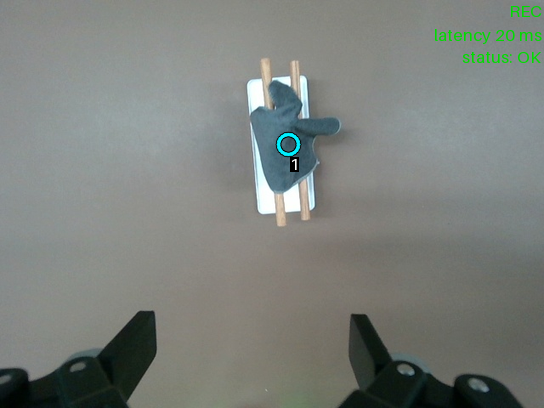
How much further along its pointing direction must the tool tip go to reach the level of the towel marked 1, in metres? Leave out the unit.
0.279
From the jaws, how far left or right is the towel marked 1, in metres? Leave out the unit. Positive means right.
+0.028
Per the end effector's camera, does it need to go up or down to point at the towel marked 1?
up
